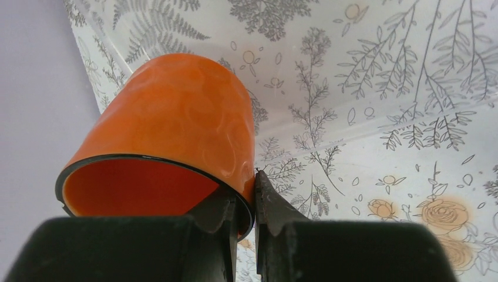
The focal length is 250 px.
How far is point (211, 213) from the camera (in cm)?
8.3
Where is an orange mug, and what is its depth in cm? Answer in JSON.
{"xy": [167, 148], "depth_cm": 9.4}
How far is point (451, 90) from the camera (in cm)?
14.0
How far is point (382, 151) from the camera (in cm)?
17.5
